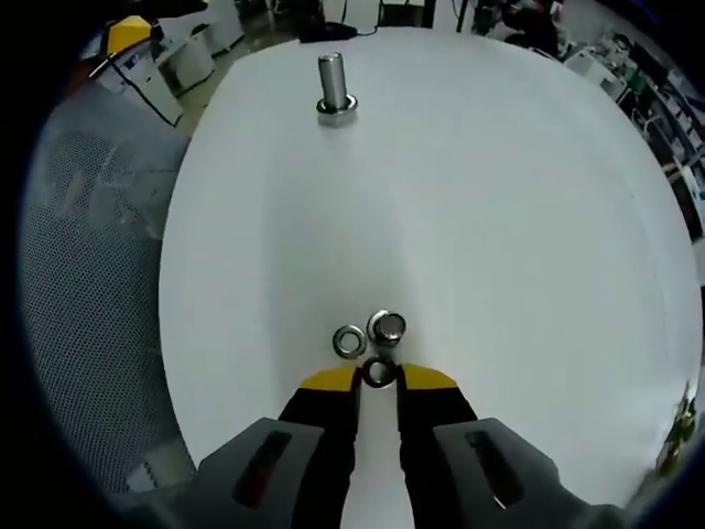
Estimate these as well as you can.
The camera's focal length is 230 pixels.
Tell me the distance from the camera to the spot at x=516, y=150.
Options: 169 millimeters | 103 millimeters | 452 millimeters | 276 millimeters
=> 169 millimeters
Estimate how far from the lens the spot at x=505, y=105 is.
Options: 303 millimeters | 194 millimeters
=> 194 millimeters
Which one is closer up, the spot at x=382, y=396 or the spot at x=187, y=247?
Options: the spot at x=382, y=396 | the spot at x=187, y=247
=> the spot at x=382, y=396
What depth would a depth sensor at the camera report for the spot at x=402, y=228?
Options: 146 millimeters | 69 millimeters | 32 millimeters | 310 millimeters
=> 146 millimeters
